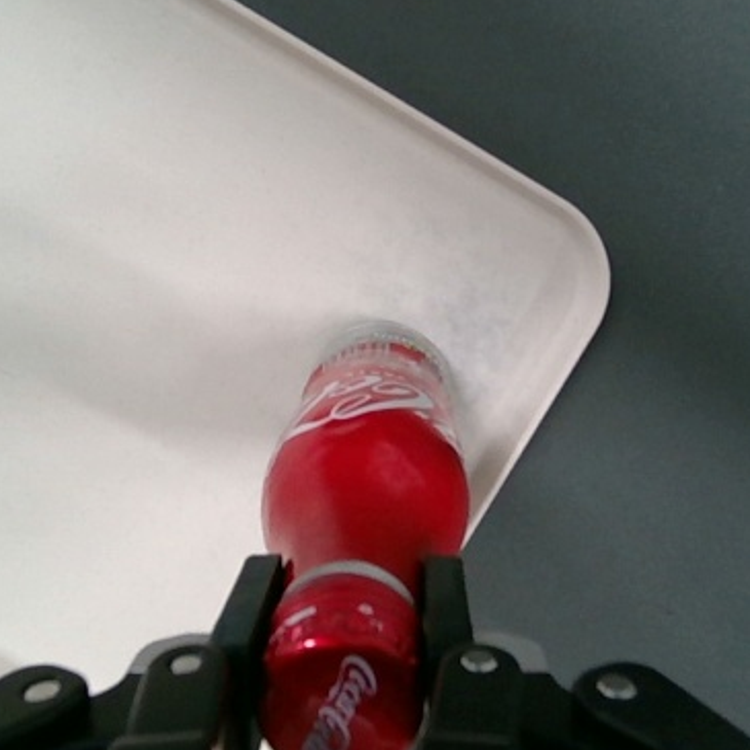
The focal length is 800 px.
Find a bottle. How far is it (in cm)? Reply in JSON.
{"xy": [366, 488], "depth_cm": 16.1}
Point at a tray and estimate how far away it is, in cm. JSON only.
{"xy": [60, 214], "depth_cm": 29.4}
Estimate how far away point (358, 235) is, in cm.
30.0
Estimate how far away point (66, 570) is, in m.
0.31
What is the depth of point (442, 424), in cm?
19.9
